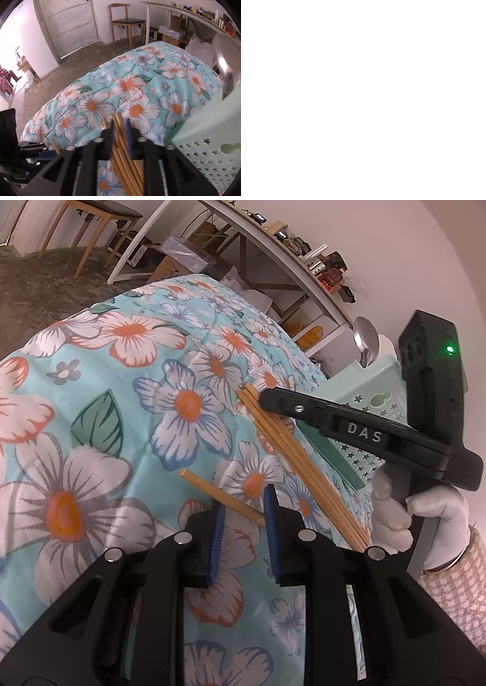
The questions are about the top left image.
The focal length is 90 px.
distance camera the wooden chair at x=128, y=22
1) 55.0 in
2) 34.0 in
2
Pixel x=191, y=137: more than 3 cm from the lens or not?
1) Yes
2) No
1
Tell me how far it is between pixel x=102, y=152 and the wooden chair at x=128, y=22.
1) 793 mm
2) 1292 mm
2
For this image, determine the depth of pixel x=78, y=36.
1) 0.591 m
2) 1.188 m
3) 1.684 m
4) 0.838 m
2
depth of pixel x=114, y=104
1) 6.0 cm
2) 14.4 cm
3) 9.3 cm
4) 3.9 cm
2
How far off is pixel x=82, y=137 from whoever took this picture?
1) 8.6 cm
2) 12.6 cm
2
